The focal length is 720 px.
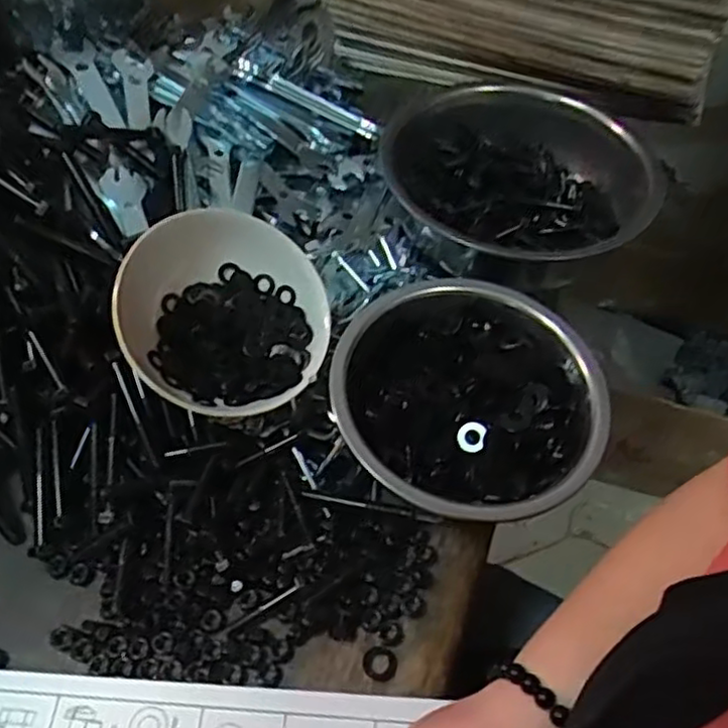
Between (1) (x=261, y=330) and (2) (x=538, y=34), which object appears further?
(2) (x=538, y=34)

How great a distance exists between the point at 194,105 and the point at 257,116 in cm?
5.6

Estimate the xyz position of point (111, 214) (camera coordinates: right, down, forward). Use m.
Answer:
(-0.185, -0.110, 0.526)

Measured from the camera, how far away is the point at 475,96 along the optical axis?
0.652 metres

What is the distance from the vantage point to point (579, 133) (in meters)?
0.646

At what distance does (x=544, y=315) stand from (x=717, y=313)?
3.426 feet

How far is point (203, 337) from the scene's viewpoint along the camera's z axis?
47.1cm

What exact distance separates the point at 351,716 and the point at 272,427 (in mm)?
182

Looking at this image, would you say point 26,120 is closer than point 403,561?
No

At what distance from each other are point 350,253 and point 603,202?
0.241 m

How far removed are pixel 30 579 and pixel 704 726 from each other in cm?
37.5

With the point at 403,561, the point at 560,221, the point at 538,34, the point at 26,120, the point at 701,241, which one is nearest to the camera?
the point at 403,561

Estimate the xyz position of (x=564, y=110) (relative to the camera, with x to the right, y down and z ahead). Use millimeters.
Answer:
(181, -229, 647)

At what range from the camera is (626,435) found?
116.4cm

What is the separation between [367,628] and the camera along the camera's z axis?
431 mm

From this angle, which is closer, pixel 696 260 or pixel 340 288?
pixel 340 288

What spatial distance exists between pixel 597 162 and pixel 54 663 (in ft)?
1.899

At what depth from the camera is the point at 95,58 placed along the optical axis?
619 millimetres

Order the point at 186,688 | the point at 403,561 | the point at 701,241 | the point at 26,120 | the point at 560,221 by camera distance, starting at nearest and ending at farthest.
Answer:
the point at 186,688 < the point at 403,561 < the point at 26,120 < the point at 560,221 < the point at 701,241

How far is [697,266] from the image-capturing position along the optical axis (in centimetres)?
127.6

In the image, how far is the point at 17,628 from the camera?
424 mm

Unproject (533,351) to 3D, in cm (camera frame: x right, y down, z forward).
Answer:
(12.0, -0.9, 50.6)

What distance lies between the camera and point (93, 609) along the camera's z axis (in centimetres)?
42.9
